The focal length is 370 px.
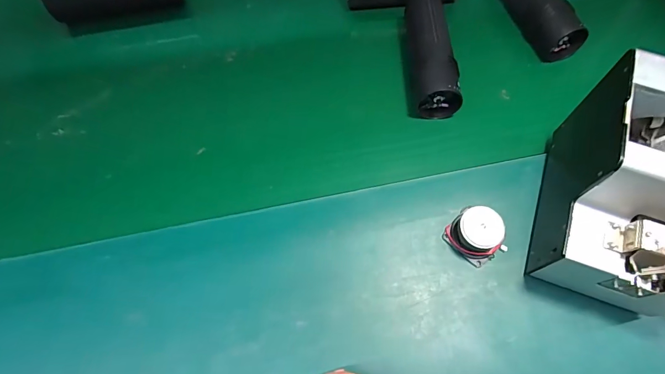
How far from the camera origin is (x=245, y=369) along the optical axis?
1.124 ft

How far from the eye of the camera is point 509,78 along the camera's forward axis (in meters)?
0.49

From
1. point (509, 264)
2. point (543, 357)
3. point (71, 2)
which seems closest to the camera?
point (543, 357)

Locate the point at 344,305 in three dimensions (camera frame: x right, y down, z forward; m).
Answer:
(0.012, 0.116, 0.361)

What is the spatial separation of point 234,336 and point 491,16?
21.40 inches

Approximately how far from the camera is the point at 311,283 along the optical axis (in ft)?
1.21

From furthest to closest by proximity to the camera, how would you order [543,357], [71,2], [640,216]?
[71,2]
[543,357]
[640,216]

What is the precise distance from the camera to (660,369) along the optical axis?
323 mm

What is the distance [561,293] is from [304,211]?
27.3 centimetres

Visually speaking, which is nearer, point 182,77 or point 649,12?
point 182,77

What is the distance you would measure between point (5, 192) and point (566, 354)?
113.4 centimetres

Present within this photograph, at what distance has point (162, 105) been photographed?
0.50 m

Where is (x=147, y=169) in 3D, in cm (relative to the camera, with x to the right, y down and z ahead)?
(-22.8, -2.1, 48.7)

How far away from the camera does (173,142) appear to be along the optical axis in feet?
1.61

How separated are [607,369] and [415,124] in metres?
0.33

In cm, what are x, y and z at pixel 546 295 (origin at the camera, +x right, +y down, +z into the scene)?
(21.4, 10.9, 35.3)

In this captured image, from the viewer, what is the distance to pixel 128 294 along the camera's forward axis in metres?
0.38

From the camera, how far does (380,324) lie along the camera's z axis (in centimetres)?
35.4

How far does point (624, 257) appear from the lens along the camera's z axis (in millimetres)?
289

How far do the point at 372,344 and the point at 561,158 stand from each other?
0.907 ft

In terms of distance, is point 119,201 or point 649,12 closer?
point 119,201

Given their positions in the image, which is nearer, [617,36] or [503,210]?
[503,210]

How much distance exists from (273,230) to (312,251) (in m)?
0.05
